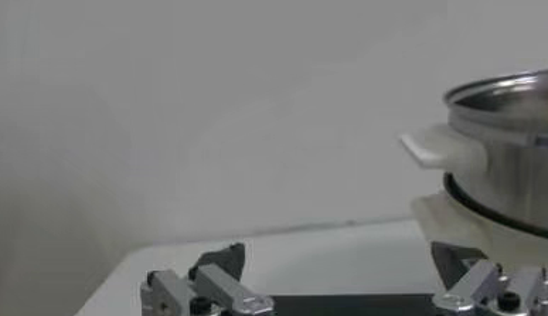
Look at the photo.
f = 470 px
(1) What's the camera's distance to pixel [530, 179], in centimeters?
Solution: 27 centimetres
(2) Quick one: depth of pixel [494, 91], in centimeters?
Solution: 43 centimetres
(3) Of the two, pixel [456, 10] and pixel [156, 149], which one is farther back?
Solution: Pixel [156, 149]
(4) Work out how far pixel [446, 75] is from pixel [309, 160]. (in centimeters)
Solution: 23 centimetres
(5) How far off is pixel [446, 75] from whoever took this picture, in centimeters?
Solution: 64 centimetres
